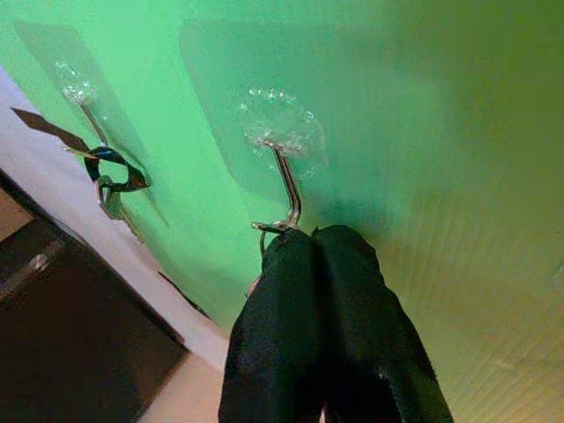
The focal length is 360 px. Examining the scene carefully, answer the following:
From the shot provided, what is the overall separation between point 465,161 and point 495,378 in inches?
3.66

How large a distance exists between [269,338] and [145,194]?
0.513 feet

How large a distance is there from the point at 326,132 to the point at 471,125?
3.0 centimetres

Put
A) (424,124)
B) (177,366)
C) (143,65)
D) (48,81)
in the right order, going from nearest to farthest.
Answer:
(424,124), (143,65), (48,81), (177,366)

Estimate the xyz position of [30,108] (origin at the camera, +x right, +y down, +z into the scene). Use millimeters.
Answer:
(-155, -62, 216)

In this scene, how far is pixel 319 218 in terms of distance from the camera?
106 mm

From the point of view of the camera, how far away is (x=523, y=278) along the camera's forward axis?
0.078 meters

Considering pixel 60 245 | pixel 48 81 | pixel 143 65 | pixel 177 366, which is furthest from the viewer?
pixel 177 366

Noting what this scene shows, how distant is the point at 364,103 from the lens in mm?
69

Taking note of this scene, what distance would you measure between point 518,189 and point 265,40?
0.056m

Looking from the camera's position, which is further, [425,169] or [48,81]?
[48,81]

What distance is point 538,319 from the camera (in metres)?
0.086

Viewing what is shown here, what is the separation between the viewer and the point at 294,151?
9.1cm

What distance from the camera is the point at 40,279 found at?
22.16 inches

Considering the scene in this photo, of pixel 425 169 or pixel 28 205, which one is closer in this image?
pixel 425 169

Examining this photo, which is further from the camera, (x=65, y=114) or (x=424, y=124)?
(x=65, y=114)

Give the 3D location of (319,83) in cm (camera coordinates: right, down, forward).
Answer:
(0.7, -2.6, 7.2)

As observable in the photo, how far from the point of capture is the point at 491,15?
0.162 feet

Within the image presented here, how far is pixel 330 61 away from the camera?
67 mm

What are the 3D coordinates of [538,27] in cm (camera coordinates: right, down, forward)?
(3.4, -2.5, 4.8)

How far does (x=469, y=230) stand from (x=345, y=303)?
0.034 m

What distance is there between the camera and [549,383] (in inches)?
4.03

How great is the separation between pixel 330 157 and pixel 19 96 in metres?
0.216
